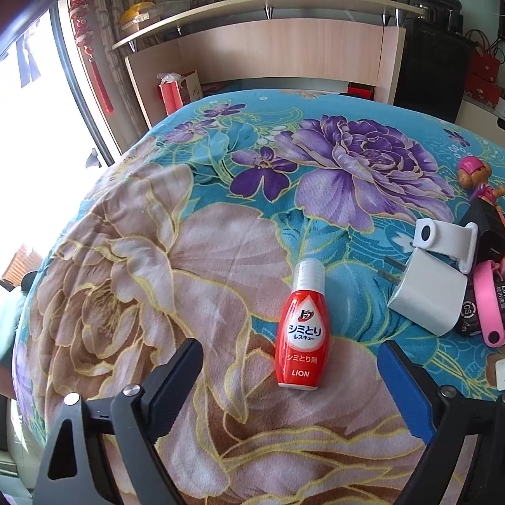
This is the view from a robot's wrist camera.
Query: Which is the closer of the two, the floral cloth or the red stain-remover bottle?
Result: Should be the red stain-remover bottle.
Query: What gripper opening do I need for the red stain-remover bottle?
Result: It measures about 0.027 m.
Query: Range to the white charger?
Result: Approximately 0.119 m.
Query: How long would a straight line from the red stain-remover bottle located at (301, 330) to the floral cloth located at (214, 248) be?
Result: Approximately 0.088 m.
